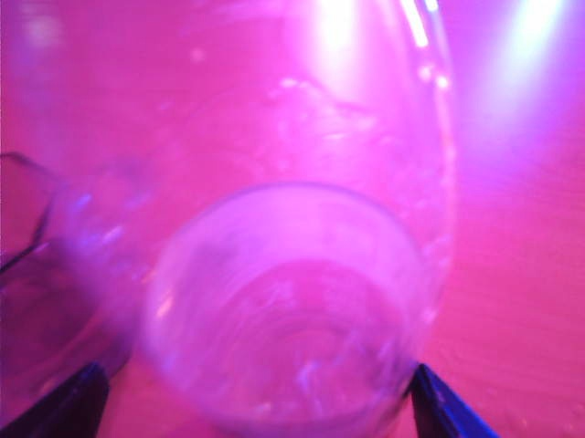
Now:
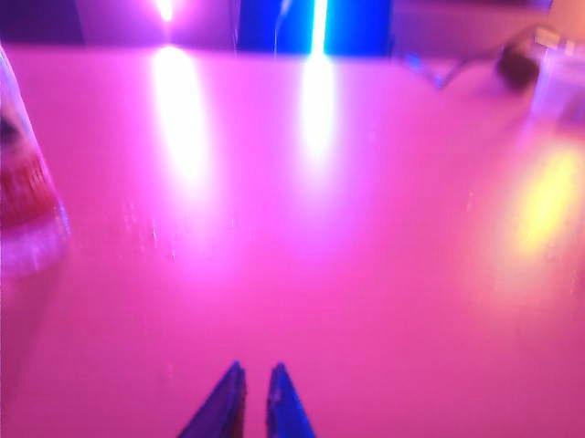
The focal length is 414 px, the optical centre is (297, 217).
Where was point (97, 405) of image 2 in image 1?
out of view
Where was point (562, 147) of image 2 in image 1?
out of view
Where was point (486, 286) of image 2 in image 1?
out of view
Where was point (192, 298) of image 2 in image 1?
out of view
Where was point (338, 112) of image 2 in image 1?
out of view
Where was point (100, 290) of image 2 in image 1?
out of view
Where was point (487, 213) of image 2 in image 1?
out of view
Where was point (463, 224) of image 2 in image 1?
out of view
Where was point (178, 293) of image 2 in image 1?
out of view
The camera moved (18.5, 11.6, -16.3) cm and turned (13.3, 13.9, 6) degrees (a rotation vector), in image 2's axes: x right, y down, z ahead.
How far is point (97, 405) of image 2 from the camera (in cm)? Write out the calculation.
Match in image 1: out of view, so can't triangulate
Depth by eye ~ 21.5 cm
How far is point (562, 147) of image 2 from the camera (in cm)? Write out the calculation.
Match in image 1: out of view, so can't triangulate
Depth by eye ~ 52.1 cm
